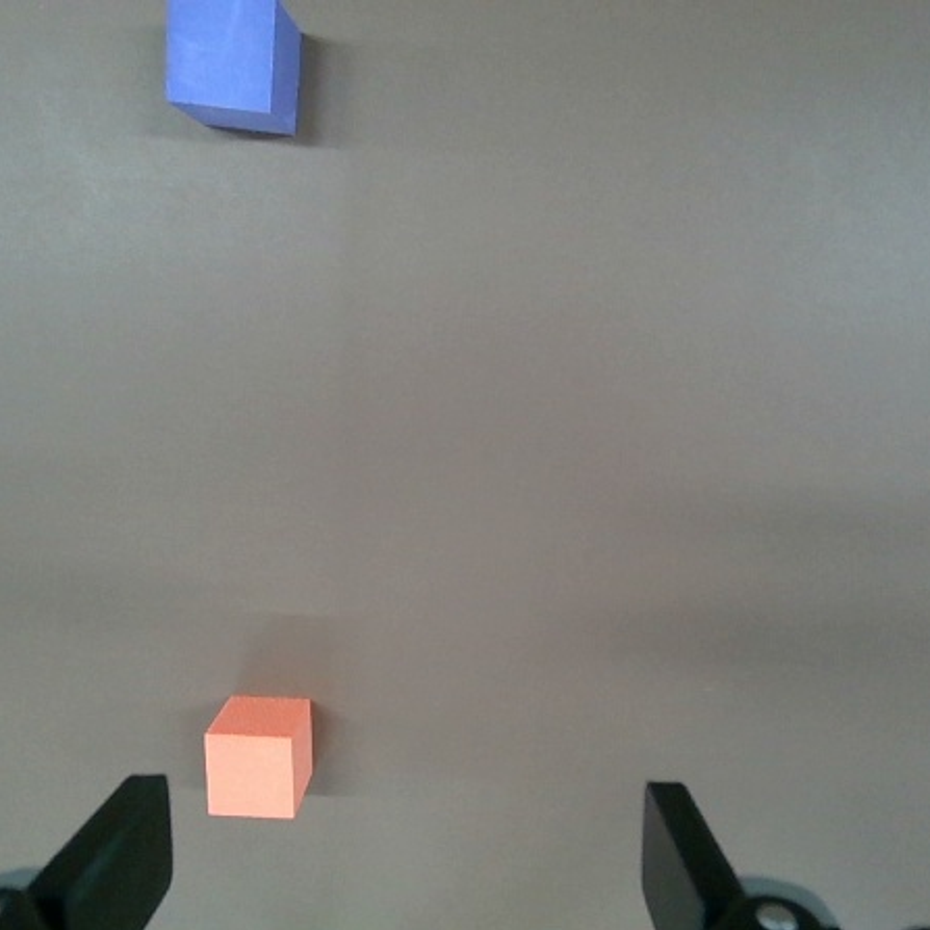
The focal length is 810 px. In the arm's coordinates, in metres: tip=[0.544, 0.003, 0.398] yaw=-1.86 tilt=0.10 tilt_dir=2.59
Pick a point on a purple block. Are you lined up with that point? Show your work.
Purple block: at (231, 59)
Going straight down, the gripper lands at: (460, 464)
Offset right in the image ≈ -0.122 m
Offset up in the image ≈ 0.240 m
Image right, in the arm's axes = (cos(yaw), sin(yaw)) = (cos(-1.86), sin(-1.86)) = (-0.285, -0.958)
Image up, in the arm's axes = (-sin(yaw), cos(yaw)) = (0.958, -0.285)
Move = offset right × image right + offset up × image up = -0.122 × (-0.285, -0.958) + 0.240 × (0.958, -0.285) = (0.265, 0.048) m
Goal = tip + move = (0.544, 0.003) + (0.265, 0.048) = (0.809, 0.051) m
Length of the move = √(0.265² + 0.048²) = 0.269 m
Lined up (within 0.02 m)? 0.269 ≥ 0.02, so no
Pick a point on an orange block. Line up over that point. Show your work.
Orange block: at (259, 756)
Going straight down, the gripper lands at: (460, 464)
Offset right in the image ≈ -0.140 m
Offset up in the image ≈ -0.192 m
Image right, in the arm's axes = (cos(yaw), sin(yaw)) = (cos(-1.86), sin(-1.86)) = (-0.285, -0.958)
Image up, in the arm's axes = (-sin(yaw), cos(yaw)) = (0.958, -0.285)
Move = offset right × image right + offset up × image up = -0.140 × (-0.285, -0.958) + (-0.192) × (0.958, -0.285) = (-0.144, 0.189) m
Goal = tip + move = (0.544, 0.003) + (-0.144, 0.189) = (0.400, 0.192) m
Length of the move = √((-0.144)² + 0.189²) = 0.238 m
Already lined up (within 0.02 m)? 0.238 ≥ 0.02, so no
